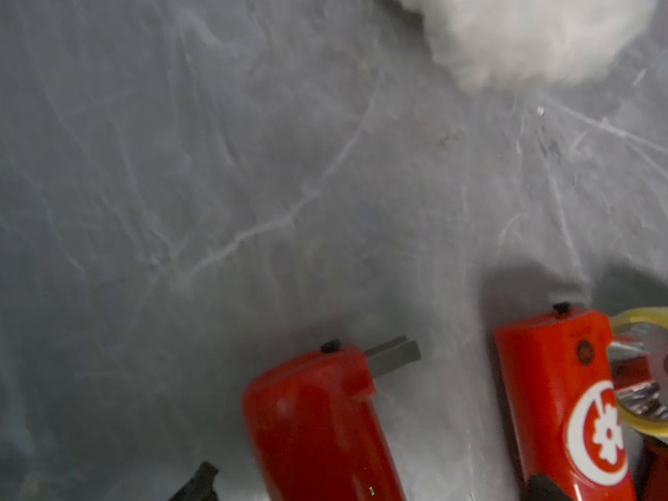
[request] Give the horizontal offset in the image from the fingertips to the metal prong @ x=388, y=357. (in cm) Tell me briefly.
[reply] Something like 0.4 cm to the right.
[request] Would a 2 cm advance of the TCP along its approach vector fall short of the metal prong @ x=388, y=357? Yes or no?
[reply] Yes
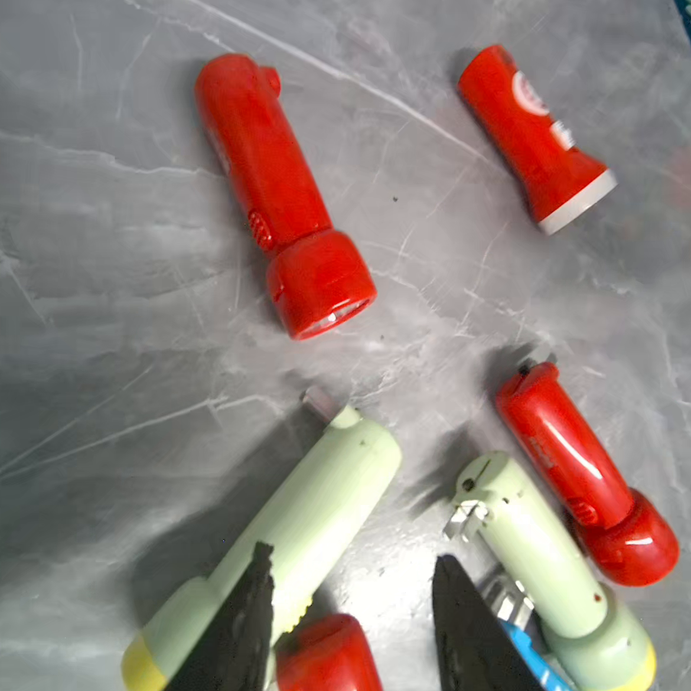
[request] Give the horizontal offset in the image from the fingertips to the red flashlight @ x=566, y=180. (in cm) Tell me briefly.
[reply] Something like 12.9 cm to the right.
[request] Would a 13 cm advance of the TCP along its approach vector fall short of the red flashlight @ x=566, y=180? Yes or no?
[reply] Yes
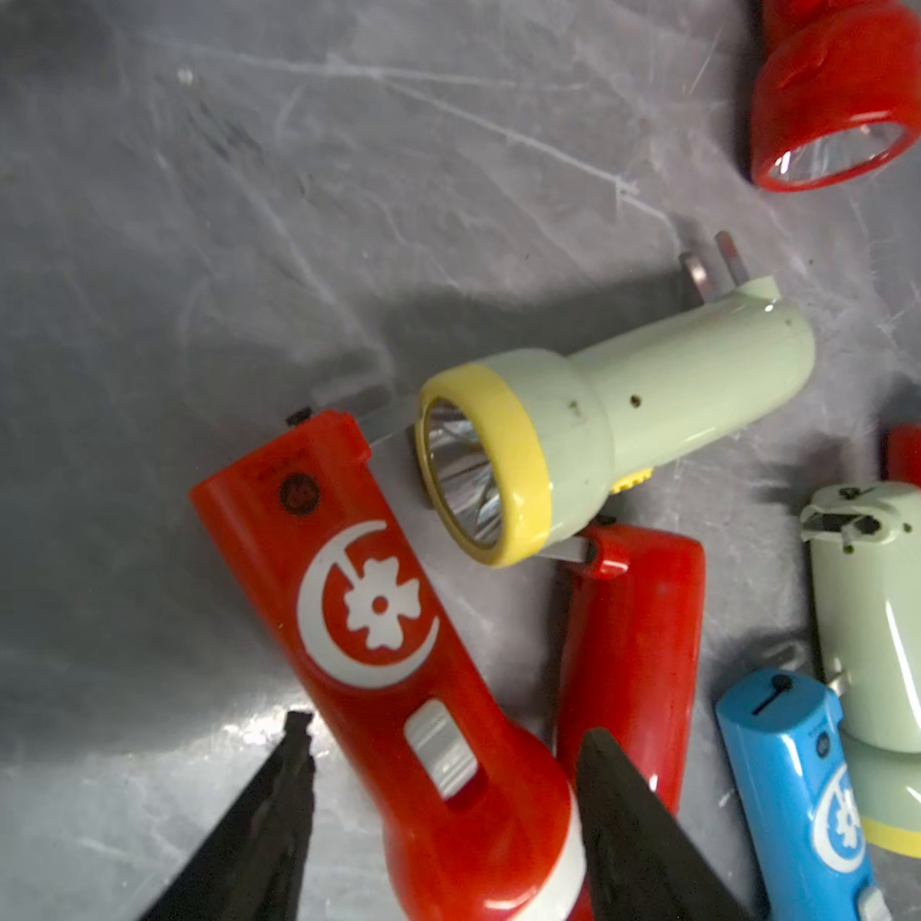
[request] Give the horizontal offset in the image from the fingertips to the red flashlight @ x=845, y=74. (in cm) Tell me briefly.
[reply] Something like 11.3 cm to the right.
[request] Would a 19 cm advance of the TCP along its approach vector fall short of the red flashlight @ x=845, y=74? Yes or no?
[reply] No
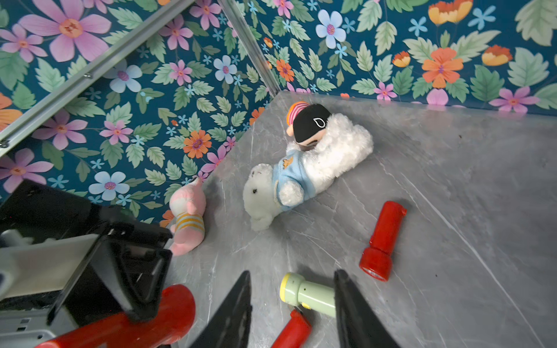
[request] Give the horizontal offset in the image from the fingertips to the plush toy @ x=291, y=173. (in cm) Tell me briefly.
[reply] Something like 0.4 cm to the right.
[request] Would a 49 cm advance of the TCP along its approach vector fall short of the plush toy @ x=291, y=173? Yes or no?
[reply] No
